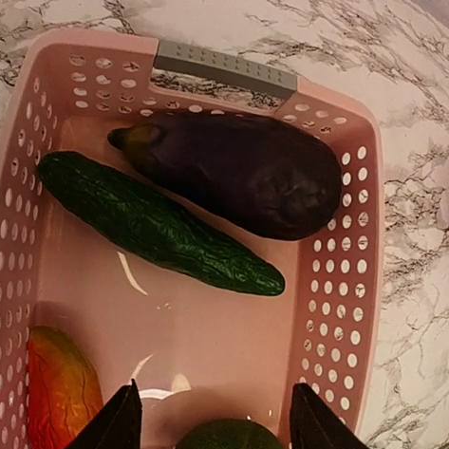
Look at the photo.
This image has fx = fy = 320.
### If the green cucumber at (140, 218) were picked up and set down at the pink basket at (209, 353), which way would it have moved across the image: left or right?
Right.

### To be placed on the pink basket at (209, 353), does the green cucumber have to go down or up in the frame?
Down.

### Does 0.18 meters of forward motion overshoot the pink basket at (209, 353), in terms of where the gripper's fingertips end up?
Yes.

